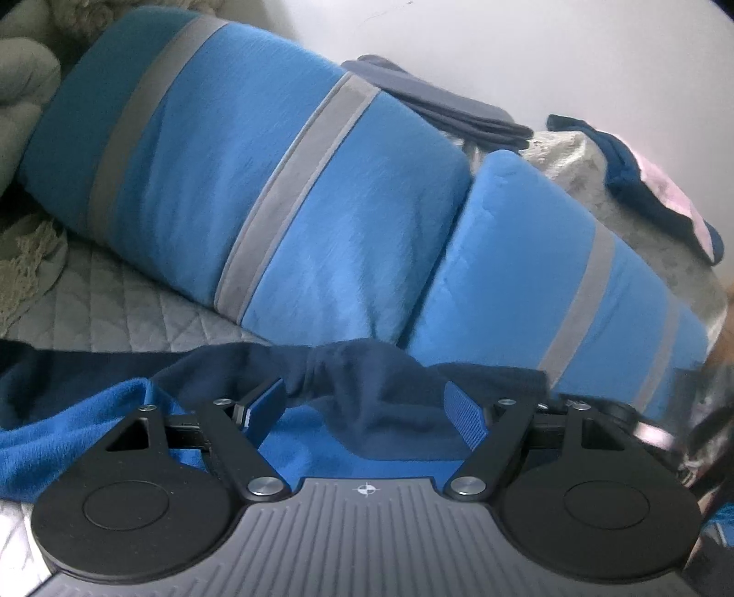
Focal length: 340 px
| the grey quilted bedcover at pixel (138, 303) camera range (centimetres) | 32.8 |
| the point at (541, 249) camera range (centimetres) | 37.8 |
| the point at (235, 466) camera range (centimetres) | 6.6 |
